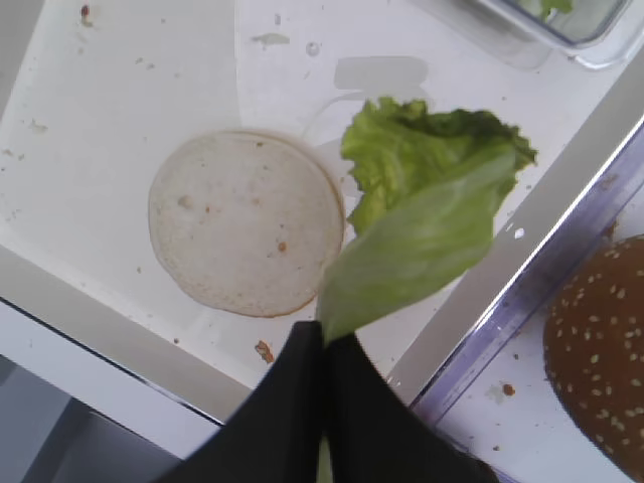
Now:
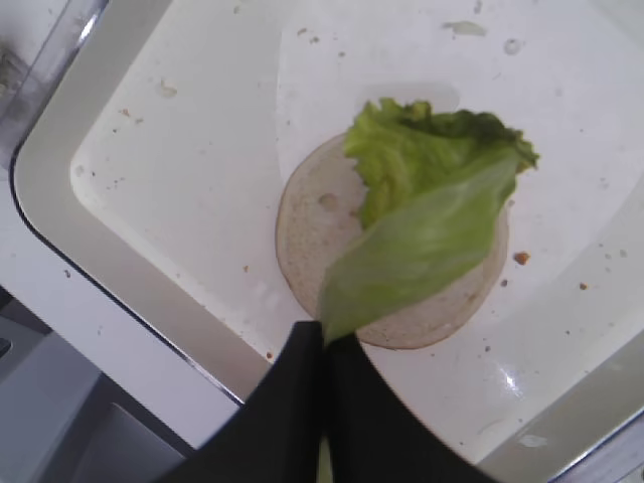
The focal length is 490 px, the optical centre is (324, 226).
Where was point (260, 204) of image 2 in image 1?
[138, 213]
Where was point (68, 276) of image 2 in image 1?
out of view
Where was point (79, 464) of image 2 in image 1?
[62, 468]
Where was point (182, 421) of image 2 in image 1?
[119, 410]
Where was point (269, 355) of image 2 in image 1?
[176, 341]
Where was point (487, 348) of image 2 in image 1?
hidden
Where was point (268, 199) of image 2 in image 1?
[144, 208]
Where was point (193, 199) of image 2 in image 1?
[82, 218]
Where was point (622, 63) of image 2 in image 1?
[403, 49]
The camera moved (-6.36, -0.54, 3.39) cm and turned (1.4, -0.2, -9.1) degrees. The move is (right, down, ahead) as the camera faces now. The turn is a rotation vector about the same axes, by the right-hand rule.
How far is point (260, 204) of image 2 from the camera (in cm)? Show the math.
In image 1: (138, 213)
Lens distortion: small
Without the rotation = (138, 213) rotated by (-1.4, 0.2, 9.1) degrees = (144, 196)
Disparity in x = 144 − 260 = -116 px
Pixels from centre = 144 − 324 = -180 px
Depth = (focal length × move right − pixels from centre × move ahead) ÷ disparity = (490 × (-6.36) − (-180) × 3.39) ÷ (-116) = (-3116.4 − (-610.2)) ÷ (-116) = -2506.2 ÷ (-116) = 21.6 cm
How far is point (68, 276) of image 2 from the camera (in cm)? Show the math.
In image 1: out of view, so can't triangulate
Depth ≈ 24.8 cm
